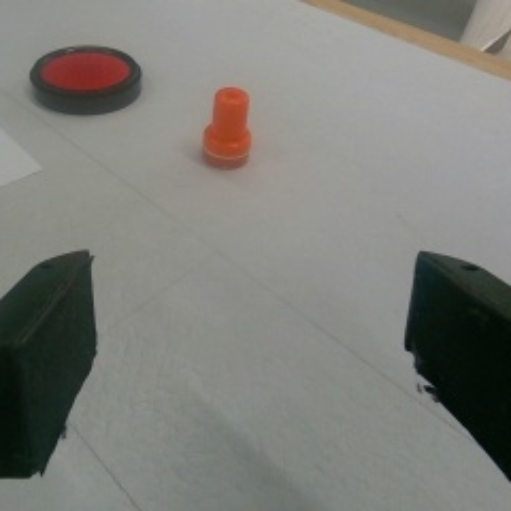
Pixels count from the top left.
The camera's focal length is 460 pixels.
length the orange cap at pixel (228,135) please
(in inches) I'd guess 1.6 inches.
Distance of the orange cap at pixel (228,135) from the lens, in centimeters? It's about 24.0 centimeters away.
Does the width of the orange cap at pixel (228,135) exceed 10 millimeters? Yes.
